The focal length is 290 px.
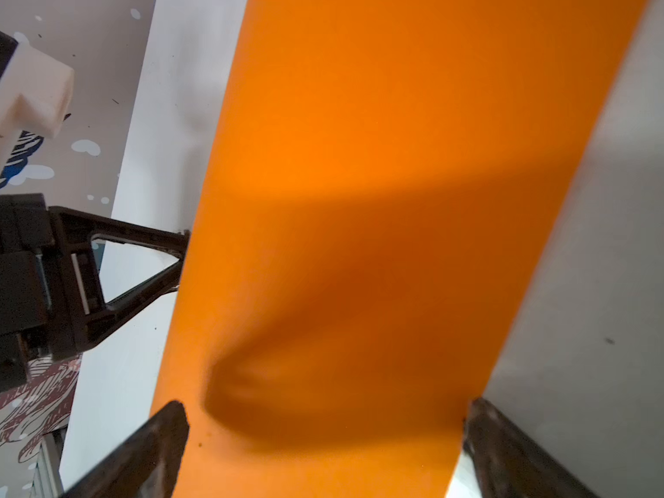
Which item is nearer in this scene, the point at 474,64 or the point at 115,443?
the point at 474,64

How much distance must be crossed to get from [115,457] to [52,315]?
3.38 inches

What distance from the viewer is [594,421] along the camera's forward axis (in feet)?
0.264

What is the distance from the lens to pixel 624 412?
0.077m

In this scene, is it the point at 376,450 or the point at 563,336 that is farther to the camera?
the point at 376,450

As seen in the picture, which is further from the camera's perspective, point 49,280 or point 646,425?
point 49,280

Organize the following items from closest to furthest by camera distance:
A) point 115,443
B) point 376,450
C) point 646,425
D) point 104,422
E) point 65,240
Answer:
point 646,425, point 376,450, point 65,240, point 115,443, point 104,422

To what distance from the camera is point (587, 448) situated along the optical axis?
8.1cm

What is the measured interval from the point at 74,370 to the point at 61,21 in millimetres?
413

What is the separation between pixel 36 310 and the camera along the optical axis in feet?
0.361

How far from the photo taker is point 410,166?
0.296 ft

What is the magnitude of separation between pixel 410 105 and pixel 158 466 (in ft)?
0.407

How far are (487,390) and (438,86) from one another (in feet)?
0.294

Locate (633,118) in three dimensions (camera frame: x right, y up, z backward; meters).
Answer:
(0.081, 0.033, -0.080)

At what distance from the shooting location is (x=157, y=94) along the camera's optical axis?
0.266 m

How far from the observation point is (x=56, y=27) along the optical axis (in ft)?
0.991

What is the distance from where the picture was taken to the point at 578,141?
0.280 feet

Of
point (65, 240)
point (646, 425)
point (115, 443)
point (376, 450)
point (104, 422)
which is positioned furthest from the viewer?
point (104, 422)

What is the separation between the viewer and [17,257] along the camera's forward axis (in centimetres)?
10.6

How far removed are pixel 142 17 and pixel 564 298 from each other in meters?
0.490

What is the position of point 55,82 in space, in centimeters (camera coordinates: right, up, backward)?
(-13.4, 7.5, -13.7)

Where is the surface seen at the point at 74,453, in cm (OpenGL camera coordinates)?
(-30.1, -22.2, -33.2)
